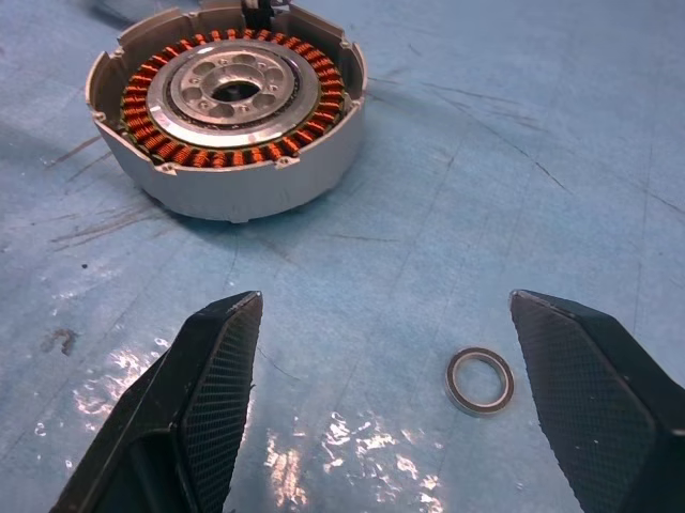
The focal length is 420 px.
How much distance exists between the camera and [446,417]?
130mm

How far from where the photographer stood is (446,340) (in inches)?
5.63

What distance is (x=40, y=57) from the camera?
0.204 metres

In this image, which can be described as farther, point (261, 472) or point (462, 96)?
point (462, 96)

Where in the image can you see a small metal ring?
(478,381)

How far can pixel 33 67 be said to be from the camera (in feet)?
0.655

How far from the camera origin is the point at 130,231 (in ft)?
0.514

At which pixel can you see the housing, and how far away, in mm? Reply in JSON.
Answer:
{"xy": [230, 107], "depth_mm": 151}

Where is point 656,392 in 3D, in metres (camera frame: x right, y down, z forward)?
(0.047, 0.020, 0.062)

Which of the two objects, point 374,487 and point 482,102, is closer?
point 374,487

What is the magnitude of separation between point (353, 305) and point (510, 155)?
10.3cm

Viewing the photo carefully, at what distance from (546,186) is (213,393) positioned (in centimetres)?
16.6

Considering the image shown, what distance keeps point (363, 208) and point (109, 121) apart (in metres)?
0.097

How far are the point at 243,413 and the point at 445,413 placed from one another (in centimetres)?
6.9

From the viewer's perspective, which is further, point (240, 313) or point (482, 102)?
point (482, 102)

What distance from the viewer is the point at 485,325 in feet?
0.482

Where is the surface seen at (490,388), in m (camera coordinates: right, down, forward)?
(0.050, 0.042, 0.136)

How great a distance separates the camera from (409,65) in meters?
0.214

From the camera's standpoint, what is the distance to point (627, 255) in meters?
0.166
